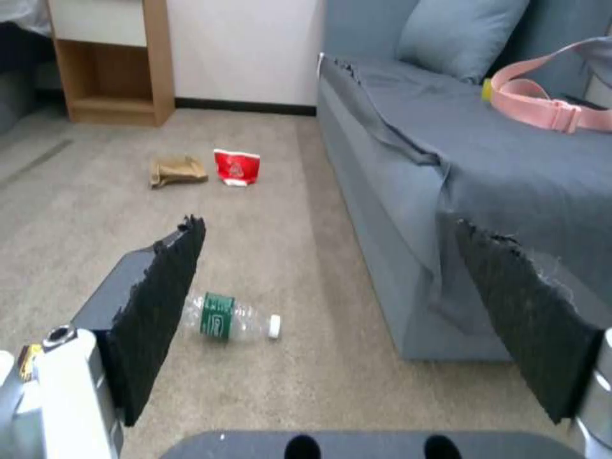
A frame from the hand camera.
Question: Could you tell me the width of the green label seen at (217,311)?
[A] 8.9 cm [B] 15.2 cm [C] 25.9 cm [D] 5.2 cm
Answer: D

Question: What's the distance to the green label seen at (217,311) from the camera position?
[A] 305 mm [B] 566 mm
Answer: B

